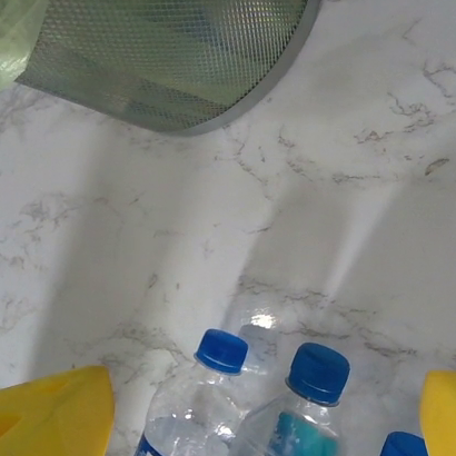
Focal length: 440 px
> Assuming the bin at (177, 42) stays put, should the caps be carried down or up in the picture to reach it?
up
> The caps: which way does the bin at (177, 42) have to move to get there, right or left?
right
